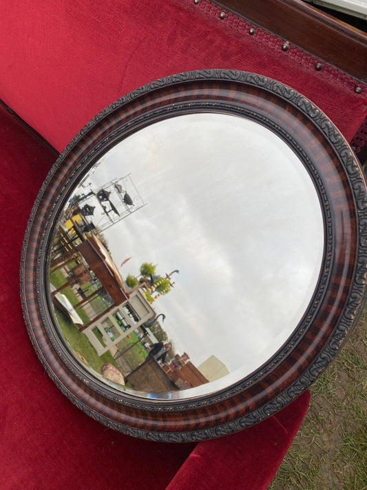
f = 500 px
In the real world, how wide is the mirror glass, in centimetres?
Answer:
52.0 cm
